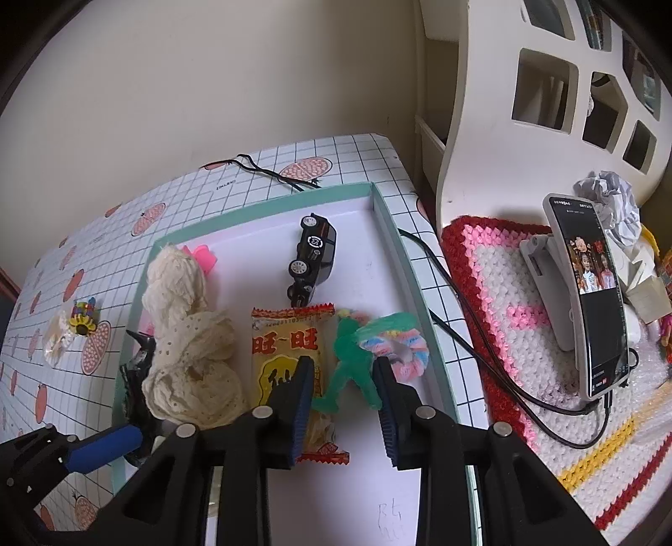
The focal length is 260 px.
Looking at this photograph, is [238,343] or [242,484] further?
[238,343]

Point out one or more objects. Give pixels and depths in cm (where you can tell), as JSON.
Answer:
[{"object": "teal-rimmed white tray", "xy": [403, 269], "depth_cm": 17.2}, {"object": "white shelf", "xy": [546, 105]}, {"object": "stand", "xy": [550, 294], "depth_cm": 17.3}]

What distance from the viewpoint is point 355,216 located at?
0.753 feet

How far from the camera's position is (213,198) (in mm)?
298

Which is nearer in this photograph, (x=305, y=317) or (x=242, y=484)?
(x=242, y=484)

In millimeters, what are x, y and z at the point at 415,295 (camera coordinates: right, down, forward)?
(46, 0, 156)

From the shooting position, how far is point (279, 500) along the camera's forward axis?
0.383 ft

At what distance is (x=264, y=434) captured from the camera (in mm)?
72

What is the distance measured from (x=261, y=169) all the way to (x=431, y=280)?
25.6cm

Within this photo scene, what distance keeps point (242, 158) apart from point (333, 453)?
0.411 metres

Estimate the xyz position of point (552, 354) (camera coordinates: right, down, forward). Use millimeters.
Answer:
(171, 47, 152)

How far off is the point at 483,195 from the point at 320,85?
0.336 m

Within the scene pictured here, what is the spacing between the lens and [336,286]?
0.192 meters

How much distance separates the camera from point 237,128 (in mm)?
375

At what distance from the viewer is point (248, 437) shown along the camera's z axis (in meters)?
0.066

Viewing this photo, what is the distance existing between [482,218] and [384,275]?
0.118 metres

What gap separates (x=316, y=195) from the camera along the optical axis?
0.711 feet

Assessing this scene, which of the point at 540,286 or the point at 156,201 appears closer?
the point at 540,286
